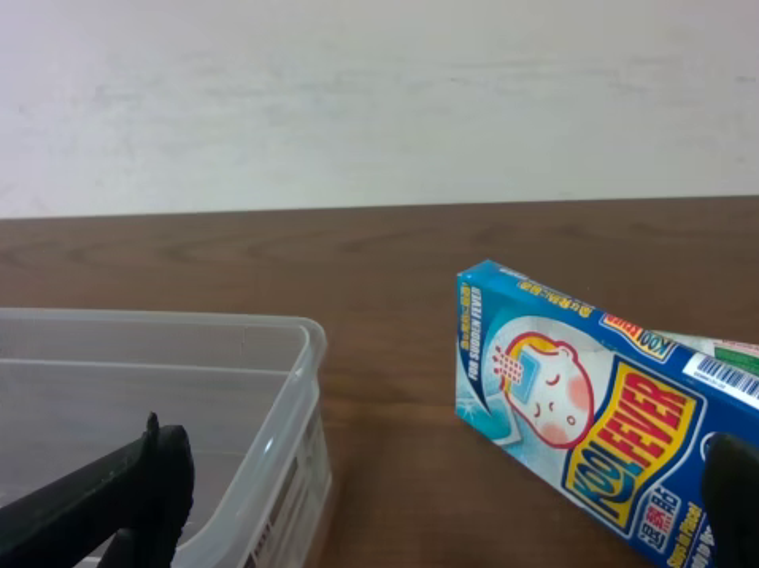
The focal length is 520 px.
> Before grasping the container at <57, 373>, does the gripper need to go left? Write 1 for yes and 0 for no.
1
> What is the separation between the fingertips and the blue box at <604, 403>?
15.5 cm
> Would a 26 cm advance of the TCP along its approach vector fall short of the container at <57, 373>? Write 1 for yes and 0 for no.
0
